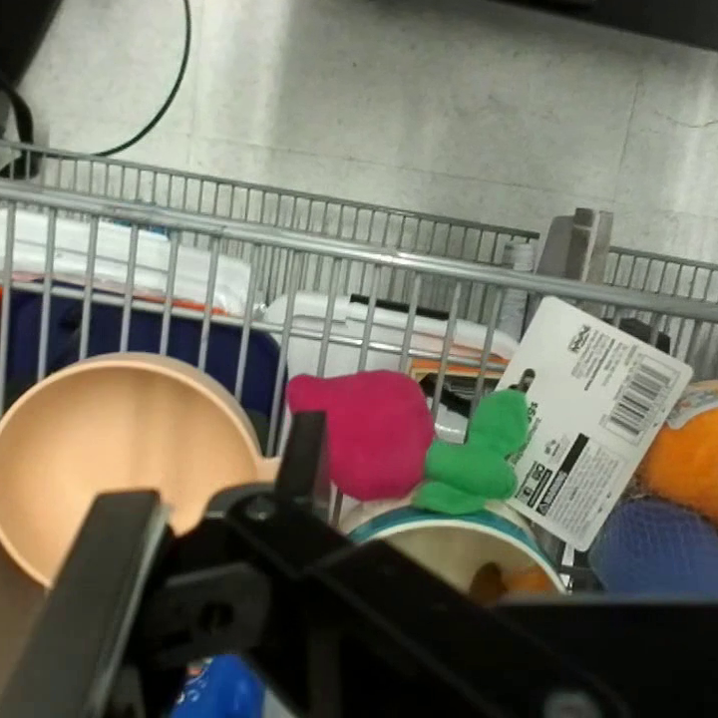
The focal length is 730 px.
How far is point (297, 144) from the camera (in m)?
1.028
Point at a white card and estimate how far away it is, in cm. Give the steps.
Position in the image: (602, 385)
Opposite edges: (524, 515), (620, 331)
Size in pixels = √((620 - 524)² + (515 - 331)²) = 208 px
True size ≈ 10.0 cm
Distance = focal length × true size / size in pixels = 730 × 10.0 / 208 = 35.1 cm
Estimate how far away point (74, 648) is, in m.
0.083
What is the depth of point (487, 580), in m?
0.369
